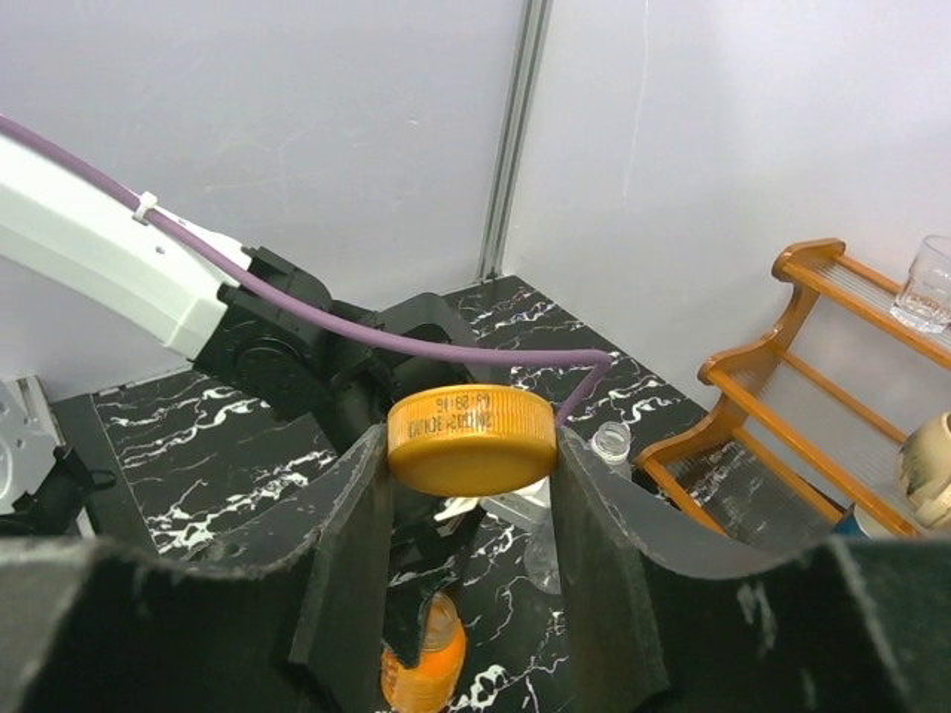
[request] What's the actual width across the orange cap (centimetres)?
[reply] 3.6 centimeters
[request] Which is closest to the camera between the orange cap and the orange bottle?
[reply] the orange cap
